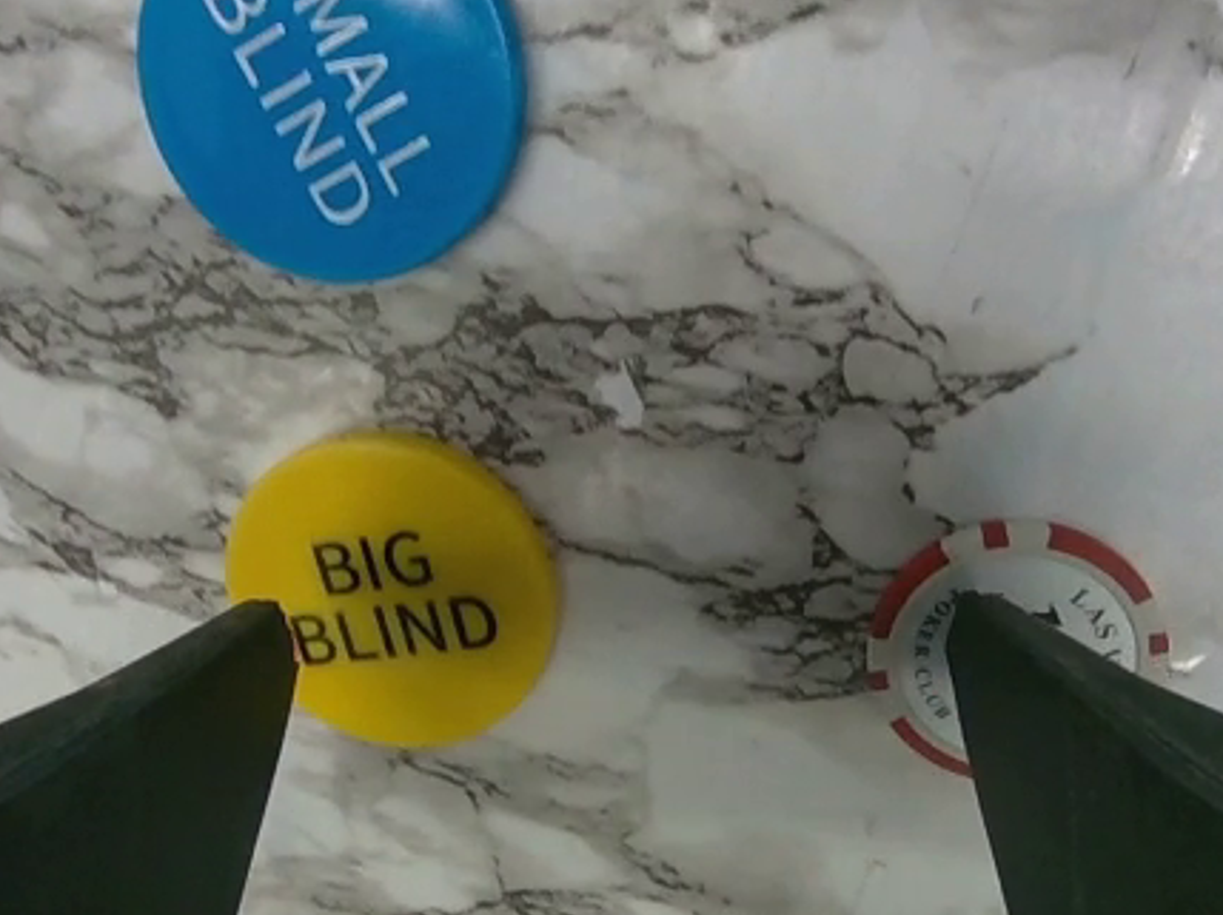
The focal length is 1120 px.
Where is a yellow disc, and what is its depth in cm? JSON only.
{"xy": [391, 585], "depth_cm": 16.2}
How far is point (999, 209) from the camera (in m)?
0.14
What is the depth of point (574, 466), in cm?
15.6
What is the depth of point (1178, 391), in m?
0.14
